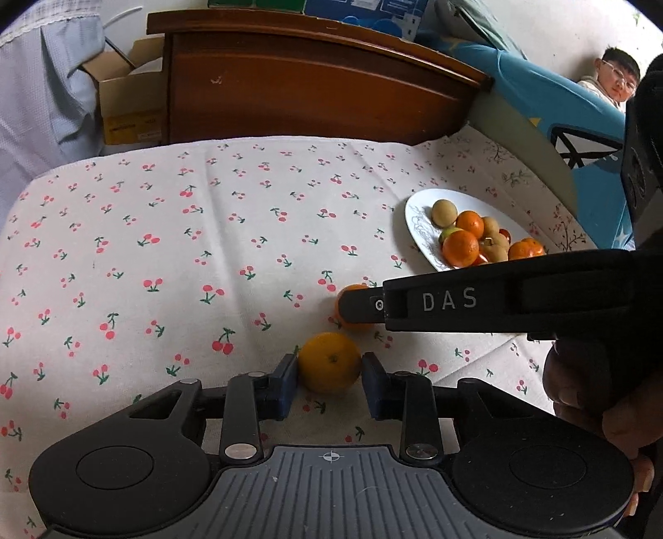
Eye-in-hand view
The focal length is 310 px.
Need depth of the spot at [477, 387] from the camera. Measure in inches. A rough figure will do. The camera is 4 in from the spot at [477, 387].
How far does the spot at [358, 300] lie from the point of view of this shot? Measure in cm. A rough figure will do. Looks like 16 cm.
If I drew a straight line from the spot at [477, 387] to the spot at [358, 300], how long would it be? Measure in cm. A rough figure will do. approx 8 cm
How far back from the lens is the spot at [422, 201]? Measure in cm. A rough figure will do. 31 cm.
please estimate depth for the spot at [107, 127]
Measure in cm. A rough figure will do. The camera is 38 cm from the spot at [107, 127].
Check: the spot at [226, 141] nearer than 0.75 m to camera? yes
